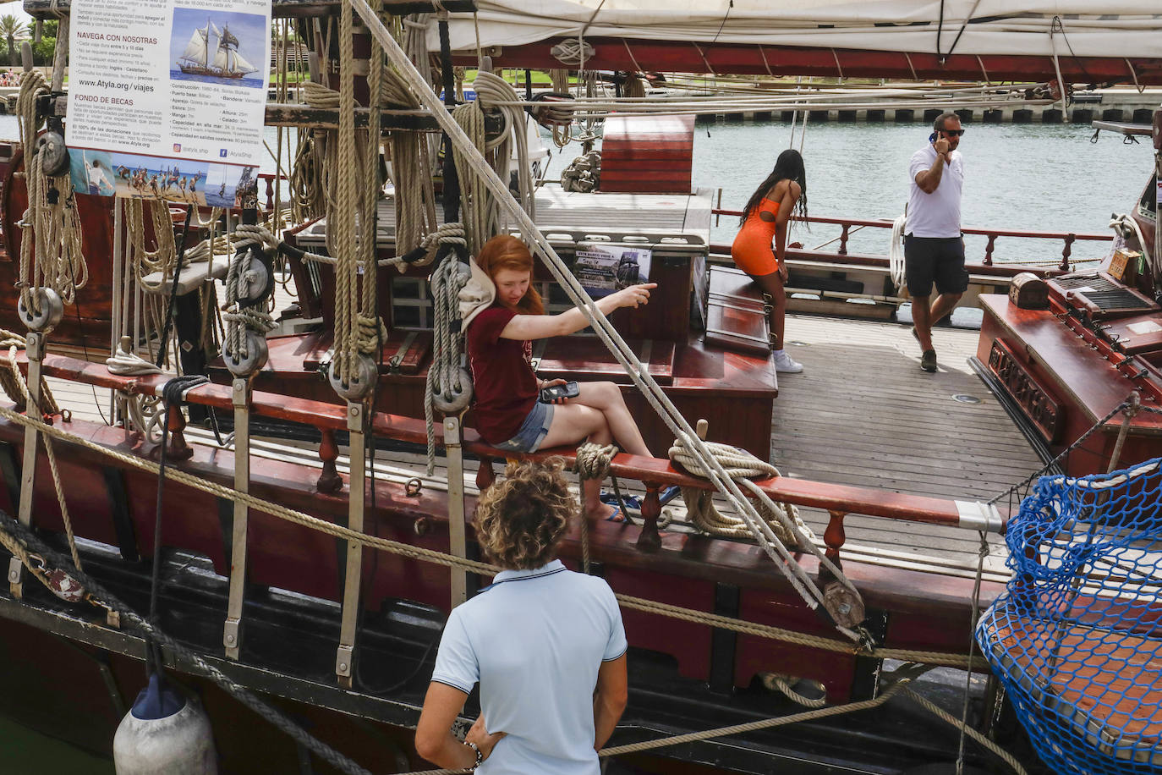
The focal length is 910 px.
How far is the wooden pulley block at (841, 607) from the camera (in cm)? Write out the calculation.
Opposite edges: (844, 583), (844, 627)
True size ≈ 12.8 cm
Size in the image = 627 − 583 = 44 px
Depth = focal length × true size / size in the image = 910 × 12.8 / 44 = 264.7 cm
